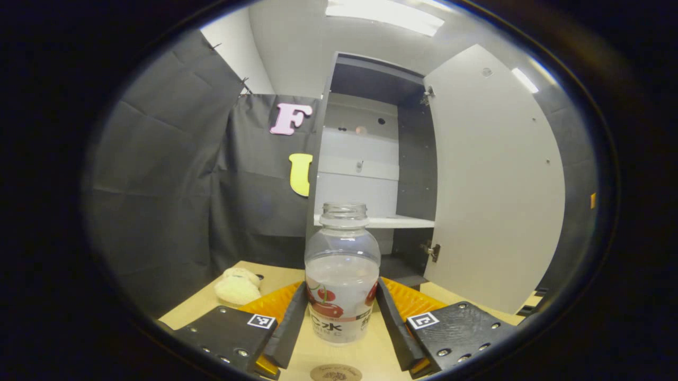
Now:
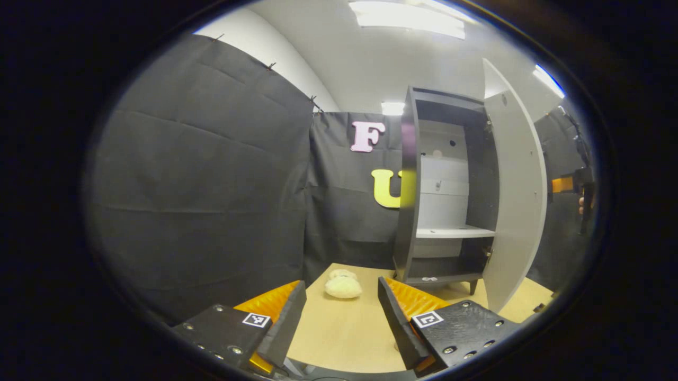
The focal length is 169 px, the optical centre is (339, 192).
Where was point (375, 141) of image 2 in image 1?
[298, 123]
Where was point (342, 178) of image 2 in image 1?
[254, 161]
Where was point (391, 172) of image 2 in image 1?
[310, 157]
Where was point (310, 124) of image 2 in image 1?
[233, 105]
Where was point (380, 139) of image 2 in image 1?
[304, 122]
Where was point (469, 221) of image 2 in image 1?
[399, 210]
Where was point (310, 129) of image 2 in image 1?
[231, 110]
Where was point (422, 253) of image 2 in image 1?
hidden
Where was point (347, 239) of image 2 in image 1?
[257, 233]
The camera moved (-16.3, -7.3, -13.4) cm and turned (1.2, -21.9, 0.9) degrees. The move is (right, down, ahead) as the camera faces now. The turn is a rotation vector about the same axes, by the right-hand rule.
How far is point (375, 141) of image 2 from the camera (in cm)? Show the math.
In image 1: (298, 123)
Lens distortion: too large to triangulate
Depth ~ 132.6 cm
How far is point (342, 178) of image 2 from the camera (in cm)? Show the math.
In image 1: (254, 161)
Lens distortion: too large to triangulate
Depth ~ 122.3 cm
